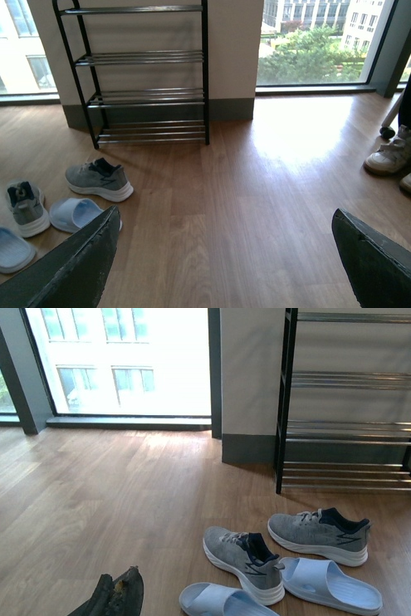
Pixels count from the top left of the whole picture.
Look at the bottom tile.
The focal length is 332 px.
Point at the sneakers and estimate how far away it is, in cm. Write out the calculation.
Pixel: (243, 562)
Edges: (234, 575), (263, 540)
Size in pixels = √((263 - 234)² + (575 - 540)²) = 45 px
Actual size ≈ 10.0 cm
Distance from the camera = focal length × actual size / size in pixels = 332 × 10.0 / 45 = 73.8 cm
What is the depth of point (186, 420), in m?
1.67
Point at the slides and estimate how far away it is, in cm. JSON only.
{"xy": [234, 615], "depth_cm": 64.7}
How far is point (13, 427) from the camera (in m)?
1.70
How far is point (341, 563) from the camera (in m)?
0.81
